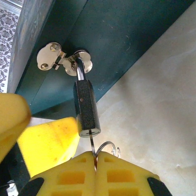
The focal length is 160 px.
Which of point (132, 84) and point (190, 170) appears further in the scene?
point (132, 84)

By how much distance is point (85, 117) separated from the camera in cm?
8.3

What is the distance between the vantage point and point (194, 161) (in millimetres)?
83

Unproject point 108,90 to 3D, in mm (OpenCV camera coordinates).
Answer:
(10, -7, 149)

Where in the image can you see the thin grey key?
(92,142)

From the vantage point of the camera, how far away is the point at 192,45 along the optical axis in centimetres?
9.5

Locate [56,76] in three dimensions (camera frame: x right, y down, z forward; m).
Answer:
(-0.029, -0.015, 0.112)

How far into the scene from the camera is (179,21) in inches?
4.10

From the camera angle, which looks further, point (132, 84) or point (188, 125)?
point (132, 84)

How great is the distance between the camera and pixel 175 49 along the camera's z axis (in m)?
0.103

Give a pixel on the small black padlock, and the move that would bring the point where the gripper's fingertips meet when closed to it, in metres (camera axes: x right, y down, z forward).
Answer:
(85, 107), offset (-0.004, -0.031, -0.008)

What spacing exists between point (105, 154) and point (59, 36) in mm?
68

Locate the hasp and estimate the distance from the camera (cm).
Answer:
(63, 61), 10.0 cm

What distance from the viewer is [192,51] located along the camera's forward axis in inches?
3.71

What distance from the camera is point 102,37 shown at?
9.6 cm

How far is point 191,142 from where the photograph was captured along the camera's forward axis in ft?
0.281

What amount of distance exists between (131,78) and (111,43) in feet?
0.123

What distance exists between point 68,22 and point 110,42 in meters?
0.030

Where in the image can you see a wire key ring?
(107, 146)

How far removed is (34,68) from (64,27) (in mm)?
34
